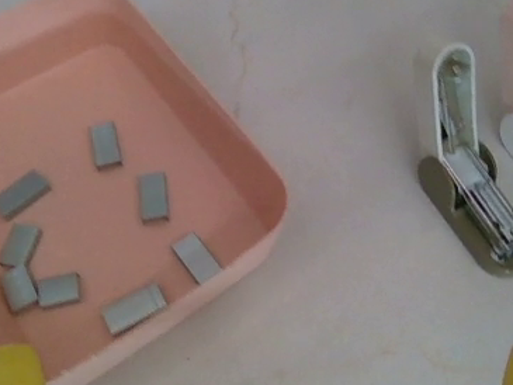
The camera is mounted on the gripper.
The pink tray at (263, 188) sits 16 cm from the gripper's fingertips.
The silver base plate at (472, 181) sits 19 cm from the gripper's fingertips.
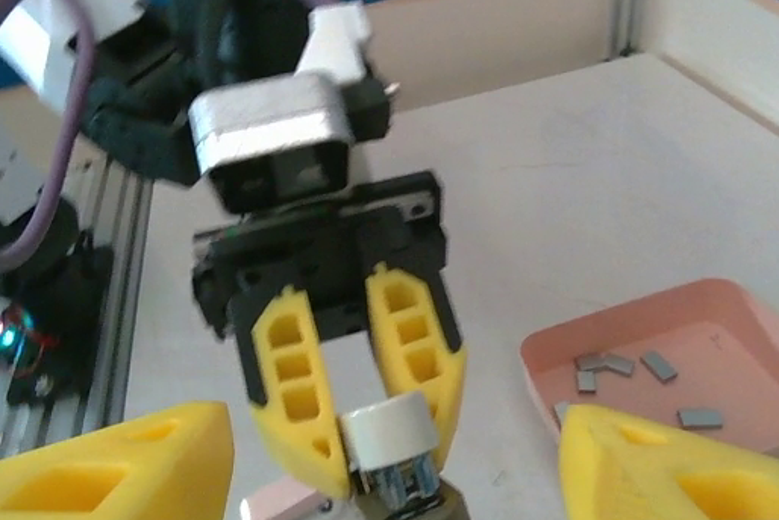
The pink tray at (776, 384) sits 44 cm from the gripper's fingertips.
